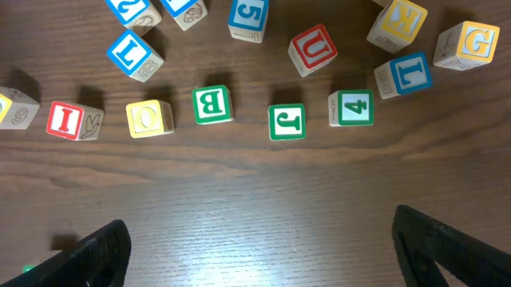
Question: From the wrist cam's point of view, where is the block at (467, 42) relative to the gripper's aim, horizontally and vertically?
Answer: The alignment correction needed for the block at (467, 42) in the gripper frame is 17.7 cm right and 5.8 cm up.

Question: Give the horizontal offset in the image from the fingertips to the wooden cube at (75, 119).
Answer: The arm's lateral step to align the jaws with the wooden cube at (75, 119) is 15.6 cm left.

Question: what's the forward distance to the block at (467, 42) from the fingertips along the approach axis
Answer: Along the gripper's pointing direction, the block at (467, 42) lies ahead of the fingertips by 15.7 cm.

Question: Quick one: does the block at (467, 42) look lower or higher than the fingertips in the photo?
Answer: The block at (467, 42) is higher in the photo.

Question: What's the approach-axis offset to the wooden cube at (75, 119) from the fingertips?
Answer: Looking down the gripper's axis, the fingertips are behind the wooden cube at (75, 119) by 14.0 cm.

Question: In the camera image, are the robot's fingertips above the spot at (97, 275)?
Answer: Yes.

